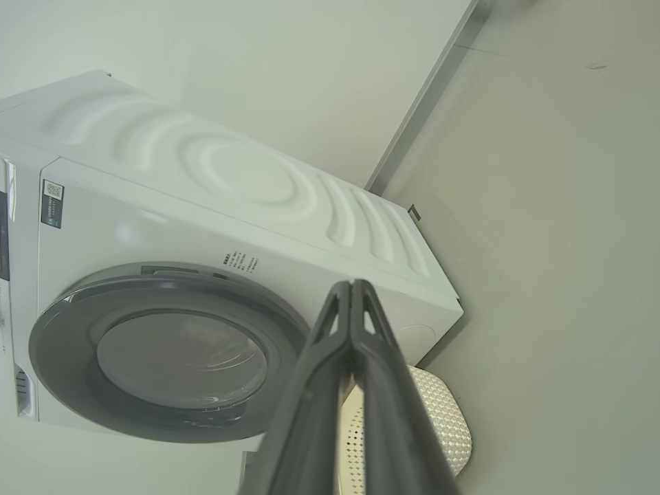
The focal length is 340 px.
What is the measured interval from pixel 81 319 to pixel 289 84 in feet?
2.480

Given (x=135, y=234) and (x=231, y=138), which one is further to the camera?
(x=231, y=138)

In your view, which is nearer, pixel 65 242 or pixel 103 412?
pixel 65 242

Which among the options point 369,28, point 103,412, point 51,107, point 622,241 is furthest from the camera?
point 369,28

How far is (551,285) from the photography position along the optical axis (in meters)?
0.499

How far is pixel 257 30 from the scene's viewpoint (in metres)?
0.885

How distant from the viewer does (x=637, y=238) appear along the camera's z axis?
40.4cm

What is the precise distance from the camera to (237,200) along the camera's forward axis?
0.544 m

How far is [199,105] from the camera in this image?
969 mm

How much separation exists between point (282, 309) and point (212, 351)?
24.4 cm

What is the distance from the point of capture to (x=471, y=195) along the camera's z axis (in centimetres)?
76.6

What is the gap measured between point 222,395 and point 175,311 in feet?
0.886

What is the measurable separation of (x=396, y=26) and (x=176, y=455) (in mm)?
1661

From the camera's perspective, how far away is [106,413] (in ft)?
2.105

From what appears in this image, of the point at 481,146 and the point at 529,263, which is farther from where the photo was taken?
the point at 481,146

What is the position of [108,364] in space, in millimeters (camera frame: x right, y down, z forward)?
(-391, 207, 619)

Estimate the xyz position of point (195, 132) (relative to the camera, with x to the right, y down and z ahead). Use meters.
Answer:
(-0.246, -0.212, 0.640)

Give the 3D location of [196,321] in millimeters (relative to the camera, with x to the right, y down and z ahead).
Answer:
(-228, 128, 602)

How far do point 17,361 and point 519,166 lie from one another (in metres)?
0.978

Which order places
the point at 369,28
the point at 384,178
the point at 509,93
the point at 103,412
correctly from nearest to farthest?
the point at 103,412
the point at 509,93
the point at 369,28
the point at 384,178

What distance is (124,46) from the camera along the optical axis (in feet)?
2.888

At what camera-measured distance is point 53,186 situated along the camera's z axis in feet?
1.382

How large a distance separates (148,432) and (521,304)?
722 mm
